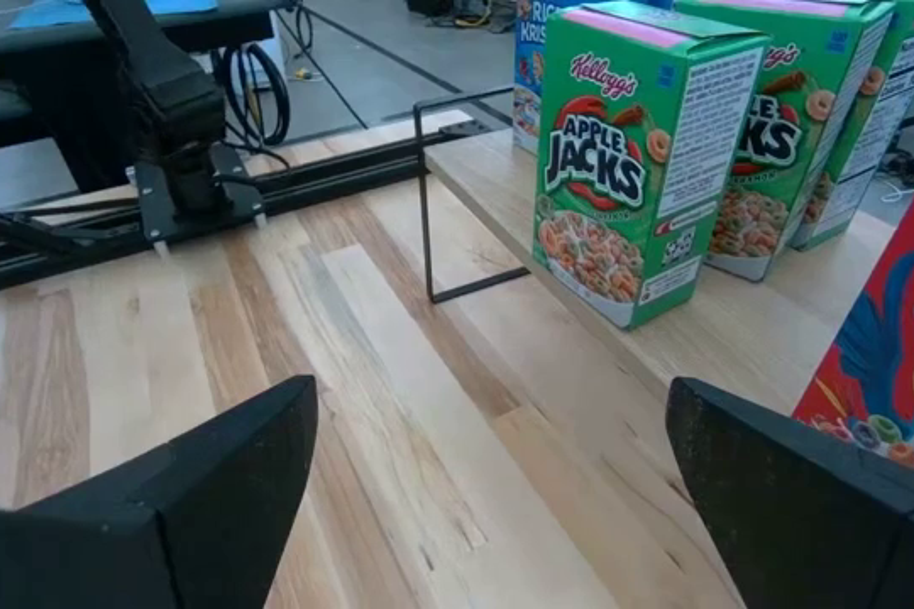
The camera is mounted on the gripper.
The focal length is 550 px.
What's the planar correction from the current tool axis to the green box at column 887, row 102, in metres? right: 0.193 metres, up: 0.057 metres
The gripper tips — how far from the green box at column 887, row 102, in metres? 0.264 metres
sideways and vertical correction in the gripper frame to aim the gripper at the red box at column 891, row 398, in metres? right: 0.125 metres, down: 0.028 metres
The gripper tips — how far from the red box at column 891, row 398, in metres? 0.137 metres
